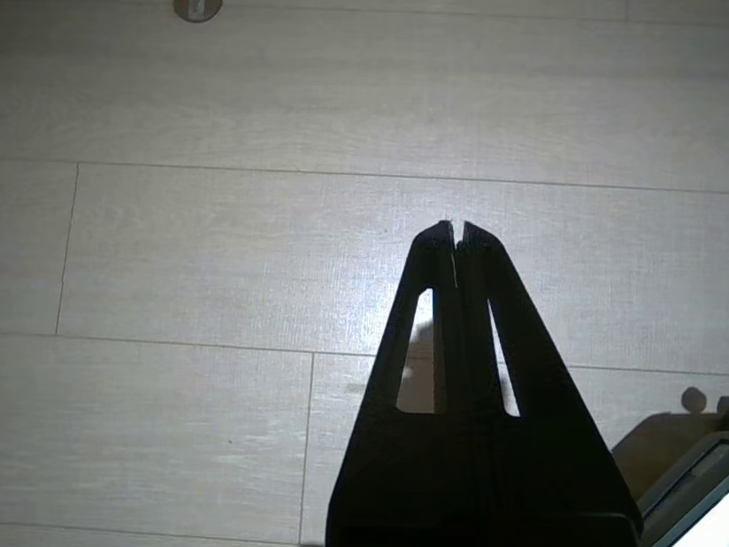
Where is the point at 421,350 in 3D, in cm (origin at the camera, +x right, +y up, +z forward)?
(6.3, -8.4, 62.6)

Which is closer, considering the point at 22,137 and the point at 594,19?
the point at 594,19

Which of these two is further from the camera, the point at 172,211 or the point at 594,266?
the point at 172,211

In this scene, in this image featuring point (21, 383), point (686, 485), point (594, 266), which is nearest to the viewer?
point (686, 485)

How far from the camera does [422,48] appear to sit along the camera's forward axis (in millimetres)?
657

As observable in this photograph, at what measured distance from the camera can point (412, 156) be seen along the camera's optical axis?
64.3 centimetres

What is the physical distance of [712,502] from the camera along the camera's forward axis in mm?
349

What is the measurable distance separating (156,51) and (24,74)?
0.522 feet

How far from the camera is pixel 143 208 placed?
2.187ft

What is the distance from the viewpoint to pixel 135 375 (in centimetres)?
64.5

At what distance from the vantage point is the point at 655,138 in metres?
0.619

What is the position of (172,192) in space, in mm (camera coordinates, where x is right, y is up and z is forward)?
(-216, 92, 665)

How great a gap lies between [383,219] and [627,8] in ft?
1.229

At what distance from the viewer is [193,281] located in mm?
651

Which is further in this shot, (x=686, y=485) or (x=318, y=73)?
(x=318, y=73)

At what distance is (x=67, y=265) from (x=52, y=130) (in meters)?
0.161

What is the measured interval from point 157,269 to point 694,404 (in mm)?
600

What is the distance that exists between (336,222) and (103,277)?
0.881 feet

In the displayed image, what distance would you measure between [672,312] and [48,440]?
2.265 ft

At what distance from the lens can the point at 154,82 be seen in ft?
2.240

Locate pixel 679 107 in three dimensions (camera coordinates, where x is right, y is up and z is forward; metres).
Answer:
(0.354, 0.187, 0.620)

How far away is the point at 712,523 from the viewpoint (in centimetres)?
34.5

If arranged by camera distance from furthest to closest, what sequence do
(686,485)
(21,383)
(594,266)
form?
1. (21,383)
2. (594,266)
3. (686,485)
